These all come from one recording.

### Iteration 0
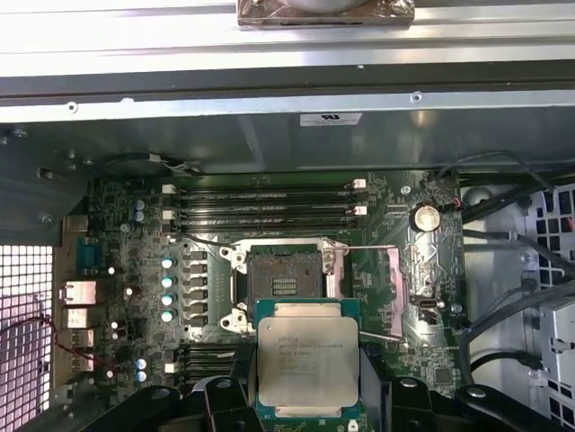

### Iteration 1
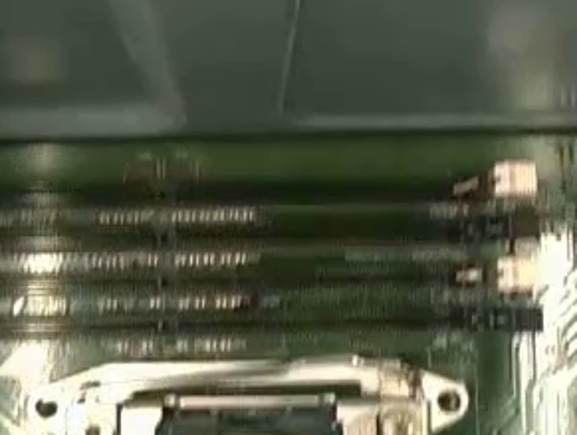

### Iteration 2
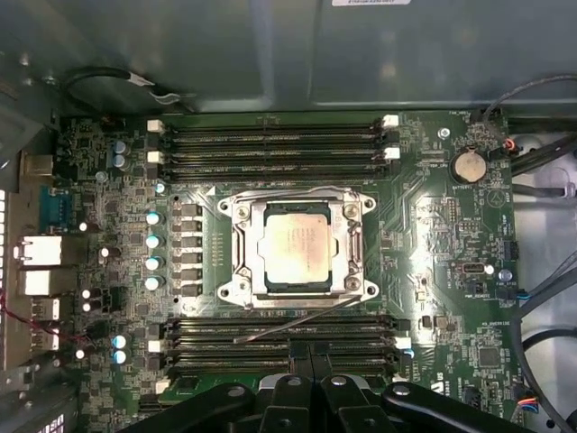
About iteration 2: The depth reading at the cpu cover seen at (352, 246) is 22.6 cm.
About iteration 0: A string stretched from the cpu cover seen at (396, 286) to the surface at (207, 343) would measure 15.6 cm.
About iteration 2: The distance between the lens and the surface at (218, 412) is 9.7 cm.
